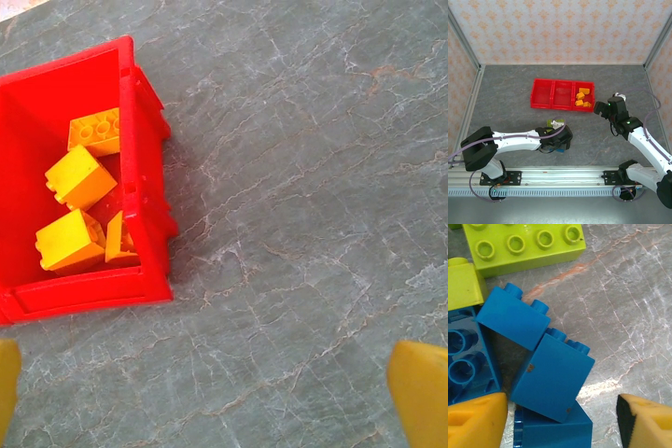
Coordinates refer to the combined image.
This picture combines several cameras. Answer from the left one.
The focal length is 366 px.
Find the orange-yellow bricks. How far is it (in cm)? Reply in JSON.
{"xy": [81, 176], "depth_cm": 27.9}
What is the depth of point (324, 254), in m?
0.243
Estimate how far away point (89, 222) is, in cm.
27.3
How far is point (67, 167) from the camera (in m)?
0.285
